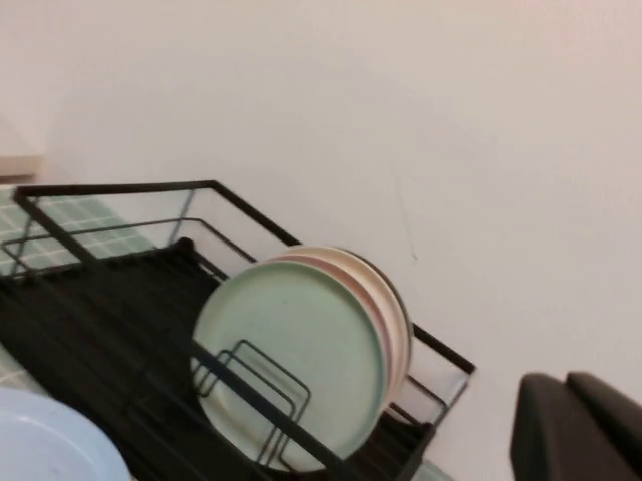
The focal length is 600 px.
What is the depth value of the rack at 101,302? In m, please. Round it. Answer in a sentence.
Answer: From the lens, the rack at 101,302 is about 0.59 m away.
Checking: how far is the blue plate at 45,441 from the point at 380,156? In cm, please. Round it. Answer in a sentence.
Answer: The distance separating the blue plate at 45,441 and the point at 380,156 is roughly 40 cm.
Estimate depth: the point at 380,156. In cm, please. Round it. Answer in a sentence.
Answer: The distance from the camera to the point at 380,156 is 63 cm.
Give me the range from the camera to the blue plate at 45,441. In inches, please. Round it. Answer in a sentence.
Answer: The blue plate at 45,441 sits 17 in from the camera.
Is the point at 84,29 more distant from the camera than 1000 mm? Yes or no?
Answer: no
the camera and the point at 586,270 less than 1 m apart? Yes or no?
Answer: yes
